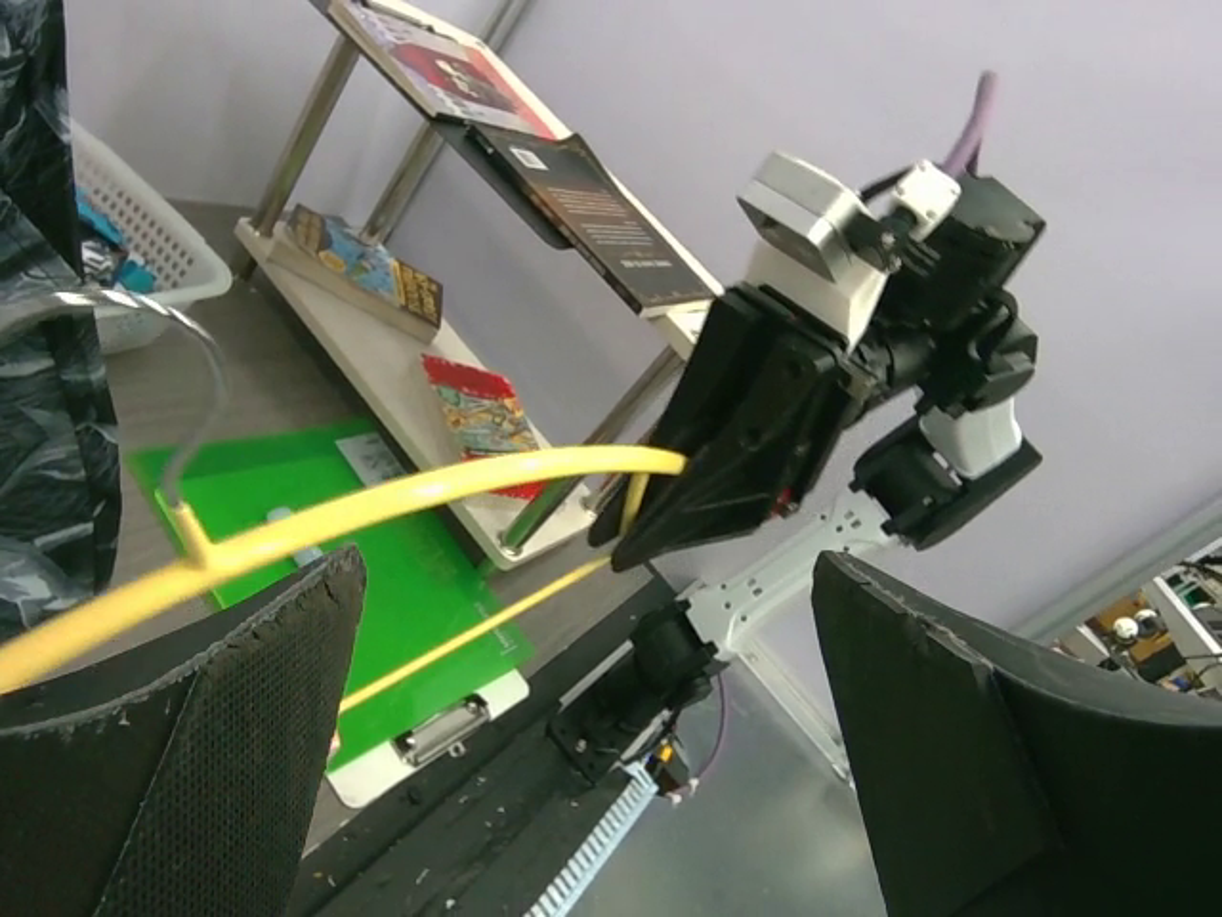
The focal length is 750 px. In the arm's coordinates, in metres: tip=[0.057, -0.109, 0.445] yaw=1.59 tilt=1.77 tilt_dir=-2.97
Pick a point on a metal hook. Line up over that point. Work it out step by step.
Metal hook: pixel (31, 310)
Going straight down, the gripper lands: below the picture
Gap right in the picture ~ -0.167 m
Gap up in the picture ~ 0.159 m
Picture right, in the arm's axes = (cos(yaw), sin(yaw)) = (cos(1.59), sin(1.59)) = (-0.019, 1.000)
Picture up, in the arm's axes = (-sin(yaw), cos(yaw)) = (-1.000, -0.019)
Move = gap right * picture right + gap up * picture up = -0.167 * (-0.019, 1.000) + 0.159 * (-1.000, -0.019) = (-0.156, -0.170) m
Target = tip + move = (0.057, -0.109) + (-0.156, -0.170) = (-0.099, -0.279) m
Distance to move = sqrt((-0.156)**2 + (-0.170)**2) = 0.231 m
Lined up before moving (within 0.02 m)? 0.231 >= 0.02, so no
